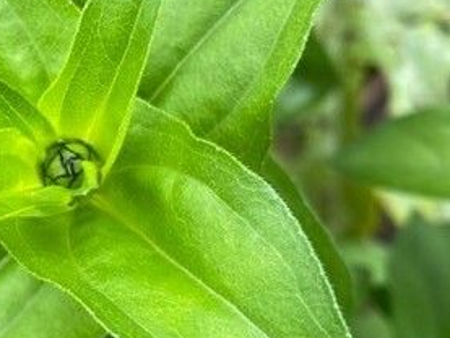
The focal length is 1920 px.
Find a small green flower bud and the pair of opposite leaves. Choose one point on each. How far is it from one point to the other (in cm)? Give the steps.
Small green flower bud: at (72, 166), depth ≈ 33.8 cm
Pair of opposite leaves: at (112, 192), depth ≈ 34.1 cm
Gap in the image plane ≈ 0.9 cm
Depth gap = 34.1 - 33.8 = 0.3 cm
Distance = √(gap in the image plane² + depth gap²) = √(0.9² + 0.3²) = 0.9 cm
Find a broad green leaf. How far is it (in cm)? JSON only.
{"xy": [216, 291], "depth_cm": 32.0}
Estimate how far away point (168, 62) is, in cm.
34.2
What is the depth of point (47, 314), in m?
0.345
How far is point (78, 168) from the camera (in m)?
0.337
